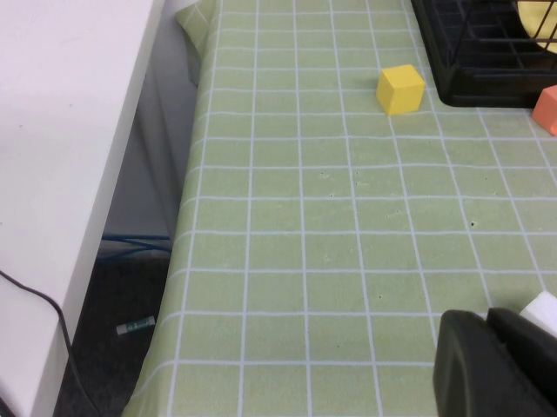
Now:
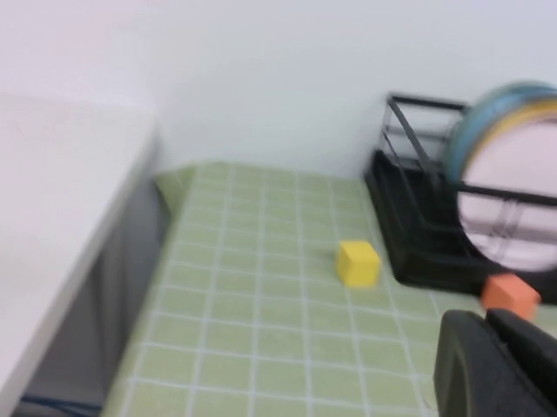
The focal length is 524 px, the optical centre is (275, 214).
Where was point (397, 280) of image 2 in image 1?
[443, 101]
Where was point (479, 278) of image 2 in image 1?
[533, 89]
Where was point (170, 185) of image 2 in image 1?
[194, 22]
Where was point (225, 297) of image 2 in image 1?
[267, 142]
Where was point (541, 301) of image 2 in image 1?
out of view
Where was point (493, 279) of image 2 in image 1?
[547, 89]
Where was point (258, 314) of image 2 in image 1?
[302, 156]
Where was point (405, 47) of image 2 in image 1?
out of view
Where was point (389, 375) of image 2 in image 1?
[435, 202]
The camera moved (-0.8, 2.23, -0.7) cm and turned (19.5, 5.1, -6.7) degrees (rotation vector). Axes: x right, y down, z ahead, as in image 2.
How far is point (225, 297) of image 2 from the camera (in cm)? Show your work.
Match in image 1: (267, 142)
Lens distortion: small
With the camera's turn undone = (267, 142) rotated by (-19.5, -5.1, 6.7) degrees = (217, 319)
Disparity in y = 319 − 297 = 22 px
Pixels from centre = 319 − 214 = 105 px
Depth = (focal length × move down − pixels from centre × move ahead) / disparity = (524 × 2.23 − 105 × (-0.7)) / 22 = (1168.52 − (-73.5)) / 22 = 1242.02 / 22 = 56.5 cm
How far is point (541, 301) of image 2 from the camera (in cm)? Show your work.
Match in image 1: out of view, so can't triangulate
Depth by eye ≈ 60.9 cm
